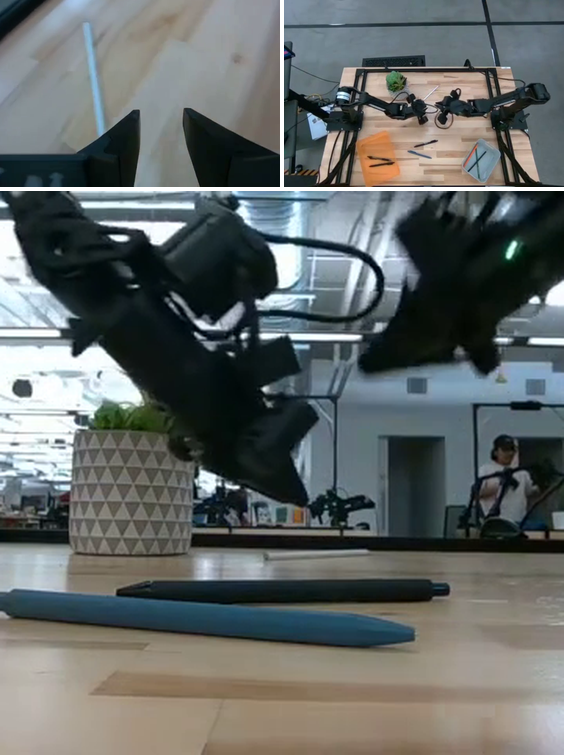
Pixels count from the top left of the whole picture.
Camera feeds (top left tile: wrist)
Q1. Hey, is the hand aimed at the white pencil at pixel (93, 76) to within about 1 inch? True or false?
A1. false

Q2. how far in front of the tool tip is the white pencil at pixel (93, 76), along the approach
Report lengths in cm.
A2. about 10.0 centimeters

